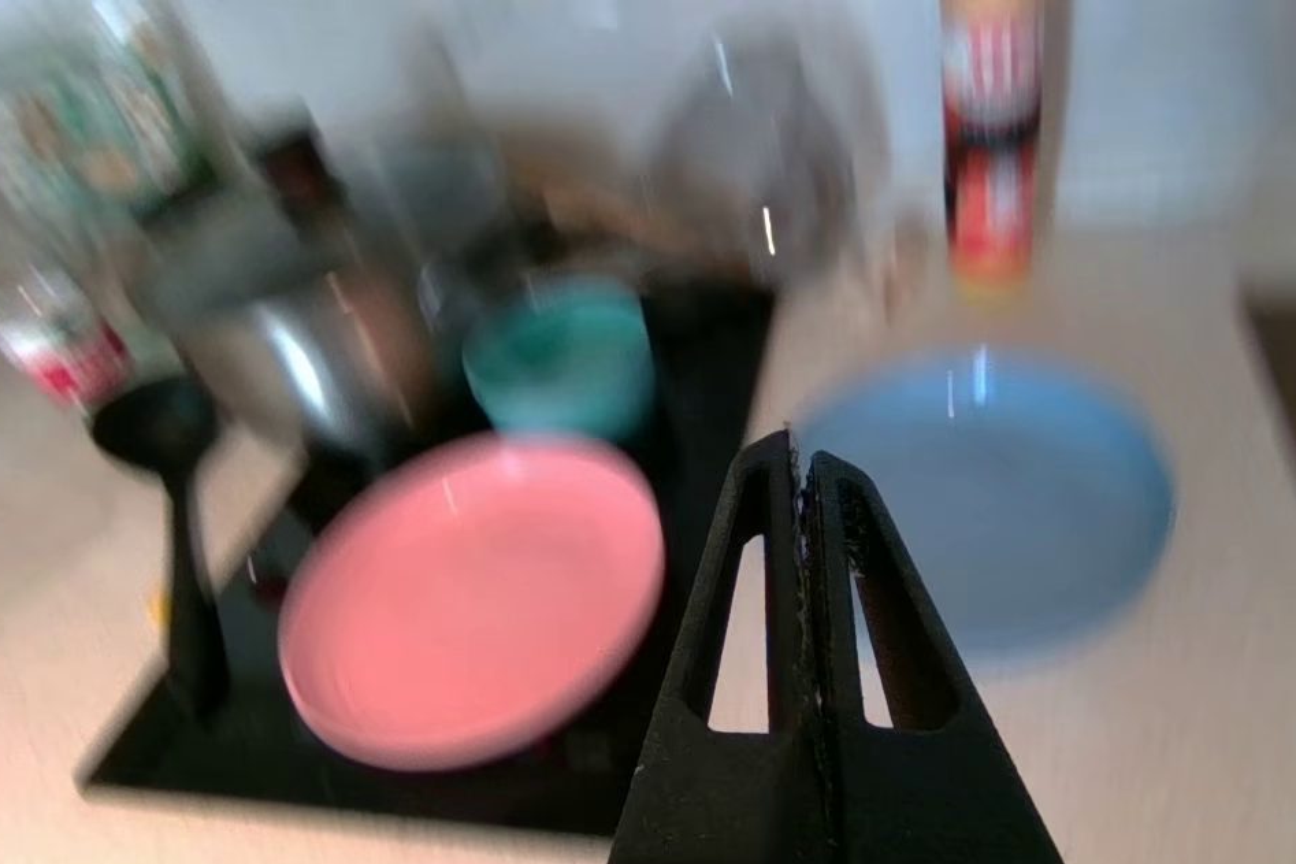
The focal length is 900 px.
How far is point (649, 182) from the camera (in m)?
0.649
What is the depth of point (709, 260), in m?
0.630
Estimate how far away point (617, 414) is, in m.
0.524
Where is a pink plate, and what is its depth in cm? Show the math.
Position in the image: (470, 604)
Edge pixels: (294, 703), (653, 498)
Span in pixels = √((653 − 294)² + (703 − 498)²) = 413 px
True span ≈ 20.1 cm
Distance = focal length × true span / span in pixels = 900 × 20.1 / 413 = 43.8 cm
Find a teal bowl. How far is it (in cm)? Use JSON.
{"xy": [556, 358], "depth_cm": 58.5}
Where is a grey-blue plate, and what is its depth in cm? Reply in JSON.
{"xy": [1006, 453], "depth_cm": 47.7}
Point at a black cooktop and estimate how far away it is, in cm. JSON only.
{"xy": [245, 755], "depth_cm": 44.7}
